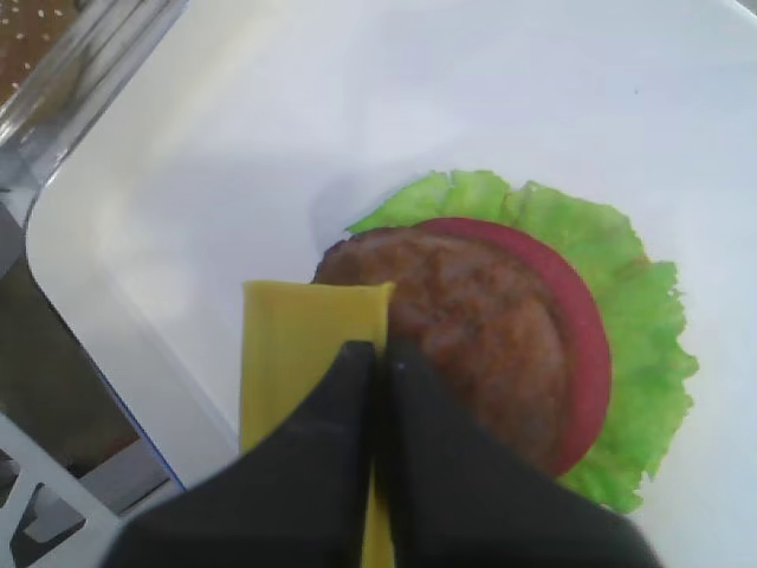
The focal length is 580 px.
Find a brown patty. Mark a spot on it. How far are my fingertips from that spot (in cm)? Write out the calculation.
Where the fingertips would meet: pixel (379, 384), depth ≈ 12.2 cm
Brown patty: pixel (471, 307), depth ≈ 15.6 cm
Forward = object depth - fingertip depth = 15.6 - 12.2 = 3.4 cm
Right of the fingertips ≈ 2.5 cm
Down from the fingertips ≈ -1.4 cm
Distance = sqrt(forward^2 + right^2 + down^2) = sqrt(3.4^2 + 2.5^2 + (-1.4)^2) = 4.4 cm
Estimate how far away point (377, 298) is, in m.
0.127
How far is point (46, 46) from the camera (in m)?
0.232
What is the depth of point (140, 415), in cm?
21.4
